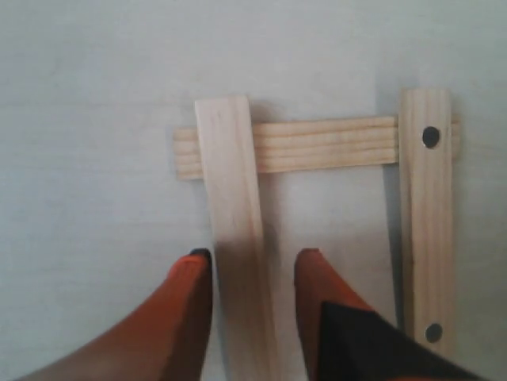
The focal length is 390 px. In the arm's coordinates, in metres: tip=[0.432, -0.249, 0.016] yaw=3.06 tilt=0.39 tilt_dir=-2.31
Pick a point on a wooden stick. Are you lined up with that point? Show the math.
Wooden stick: pixel (224, 125)
Spot straight below the gripper: (258, 277)
Error right in the picture ≈ -0.010 m
Error up in the picture ≈ 0.046 m
Picture right, in the arm's axes = (cos(yaw), sin(yaw)) = (cos(3.06), sin(3.06)) = (-0.997, 0.082)
Picture up, in the arm's axes = (-sin(yaw), cos(yaw)) = (-0.082, -0.997)
Move = error right × picture right + error up × picture up = -0.010 × (-0.997, 0.082) + 0.046 × (-0.082, -0.997) = (0.006, -0.047) m
Target = tip + move = (0.432, -0.249) + (0.006, -0.047) = (0.438, -0.296) m
Length of the move = √(0.006² + (-0.047)²) = 0.047 m
Lined up (within 0.02 m)? 0.047 ≥ 0.02, so no
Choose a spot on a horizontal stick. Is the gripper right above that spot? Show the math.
Horizontal stick: pixel (289, 146)
Spot straight below the gripper: (258, 277)
Error right in the picture ≈ 0.013 m
Error up in the picture ≈ 0.040 m
Picture right, in the arm's axes = (cos(yaw), sin(yaw)) = (cos(3.06), sin(3.06)) = (-0.997, 0.082)
Picture up, in the arm's axes = (-sin(yaw), cos(yaw)) = (-0.082, -0.997)
Move = error right × picture right + error up × picture up = 0.013 × (-0.997, 0.082) + 0.040 × (-0.082, -0.997) = (-0.016, -0.039) m
Target = tip + move = (0.432, -0.249) + (-0.016, -0.039) = (0.416, -0.288) m
Length of the move = √((-0.016)² + (-0.039)²) = 0.042 m
Lined up (within 0.02 m)? 0.042 ≥ 0.02, so no
